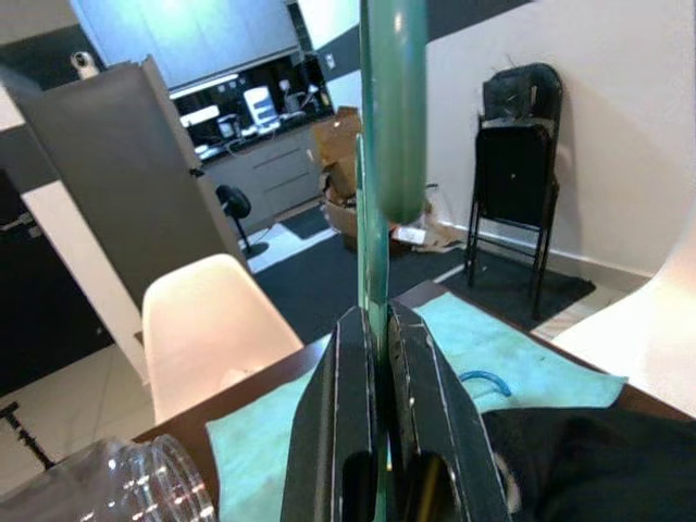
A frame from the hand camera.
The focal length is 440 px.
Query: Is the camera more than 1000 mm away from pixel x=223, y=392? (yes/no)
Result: No
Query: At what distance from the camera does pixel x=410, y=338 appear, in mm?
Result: 83 mm
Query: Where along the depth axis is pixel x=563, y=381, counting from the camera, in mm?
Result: 415 mm
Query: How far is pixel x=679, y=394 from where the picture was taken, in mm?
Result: 681 mm
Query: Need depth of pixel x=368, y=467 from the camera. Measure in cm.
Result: 6.7 cm
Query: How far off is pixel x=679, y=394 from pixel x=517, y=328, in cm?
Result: 36.3 cm
